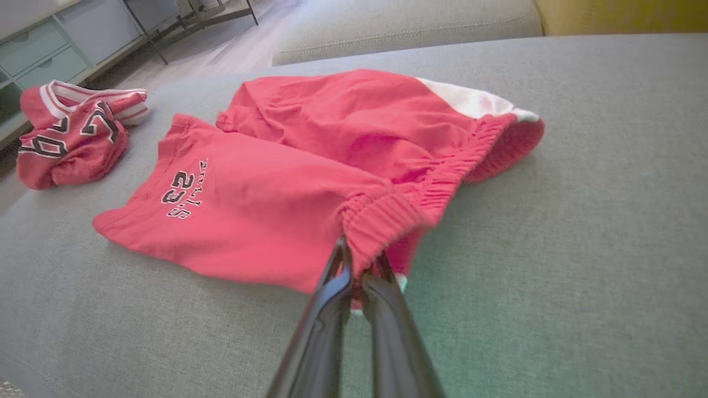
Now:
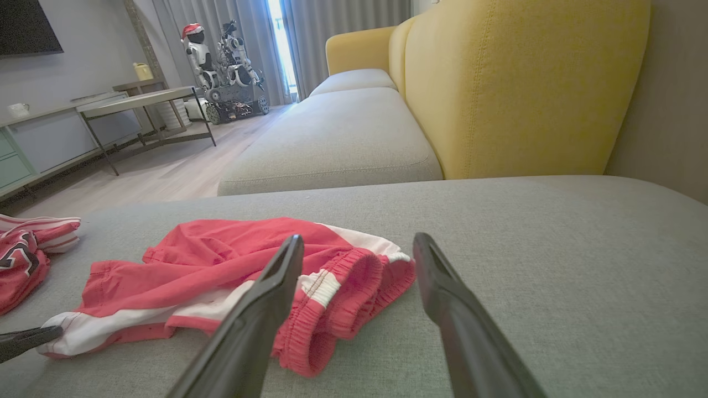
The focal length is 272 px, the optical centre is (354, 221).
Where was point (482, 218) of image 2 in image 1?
[621, 75]
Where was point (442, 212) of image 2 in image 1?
[564, 68]
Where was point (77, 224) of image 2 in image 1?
[144, 96]
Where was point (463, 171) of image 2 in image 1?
[577, 29]
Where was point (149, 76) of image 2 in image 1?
out of view
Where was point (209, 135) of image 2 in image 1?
[249, 11]
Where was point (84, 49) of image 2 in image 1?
out of view
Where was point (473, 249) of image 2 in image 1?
[610, 110]
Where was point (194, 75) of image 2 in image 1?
out of view
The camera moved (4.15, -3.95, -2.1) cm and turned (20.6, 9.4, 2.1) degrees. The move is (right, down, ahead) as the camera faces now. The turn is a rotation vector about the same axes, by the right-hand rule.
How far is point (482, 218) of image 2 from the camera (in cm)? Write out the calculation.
Same point in image 1: (621, 75)
Lens distortion: too large to triangulate
Estimated depth ≈ 32.0 cm
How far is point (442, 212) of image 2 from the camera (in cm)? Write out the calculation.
Same point in image 1: (564, 68)
Lens distortion: too large to triangulate
Estimated depth ≈ 34.0 cm
